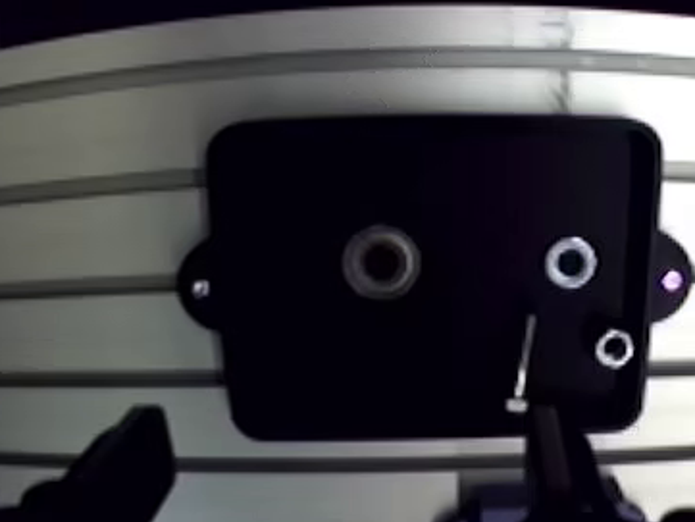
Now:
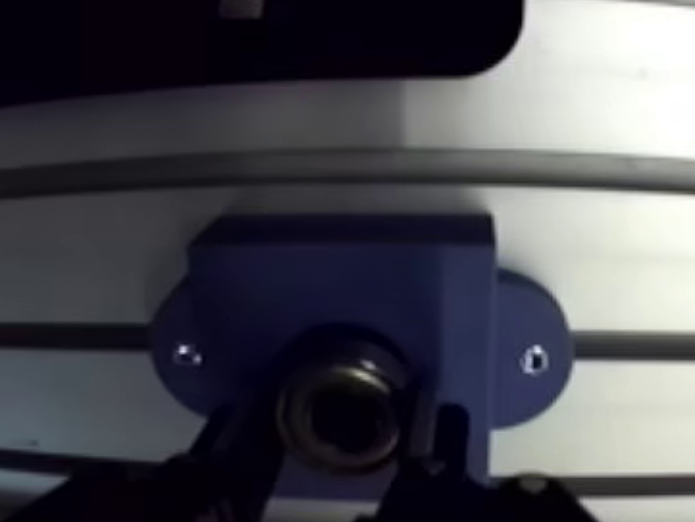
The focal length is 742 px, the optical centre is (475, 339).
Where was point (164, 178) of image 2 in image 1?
[448, 464]
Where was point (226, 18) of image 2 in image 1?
[504, 403]
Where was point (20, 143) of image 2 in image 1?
[359, 445]
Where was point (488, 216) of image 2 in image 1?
[616, 479]
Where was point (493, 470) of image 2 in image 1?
out of view
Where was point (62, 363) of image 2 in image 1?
out of view
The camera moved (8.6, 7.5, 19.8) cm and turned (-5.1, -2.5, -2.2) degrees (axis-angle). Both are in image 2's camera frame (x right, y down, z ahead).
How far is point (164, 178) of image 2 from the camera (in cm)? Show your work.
Same point in image 1: (448, 464)
Lens distortion: too large to triangulate
Depth by eye ≈ 18.7 cm
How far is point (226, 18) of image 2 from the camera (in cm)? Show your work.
Same point in image 1: (504, 403)
Lens distortion: too large to triangulate
Depth by eye ≈ 15.3 cm
